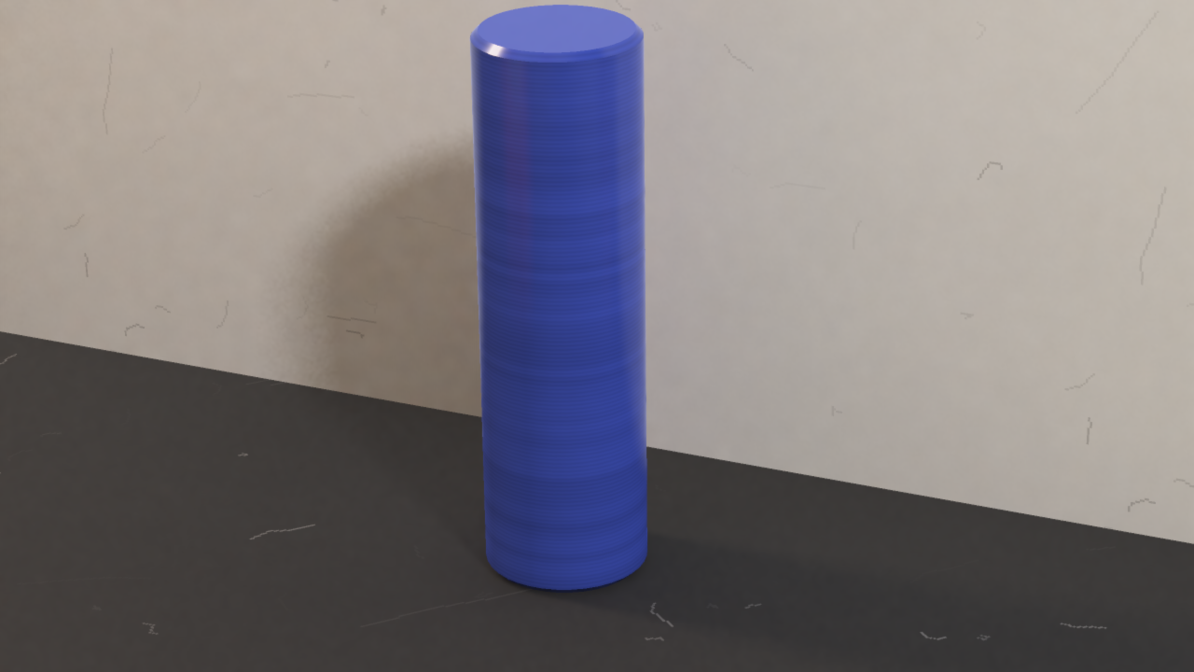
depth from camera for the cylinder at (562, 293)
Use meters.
Around 0.43 m.
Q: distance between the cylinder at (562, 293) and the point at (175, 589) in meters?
I get 0.08 m.
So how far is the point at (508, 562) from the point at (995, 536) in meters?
About 0.08 m.
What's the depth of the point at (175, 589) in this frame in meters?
Somewhere near 0.45 m.
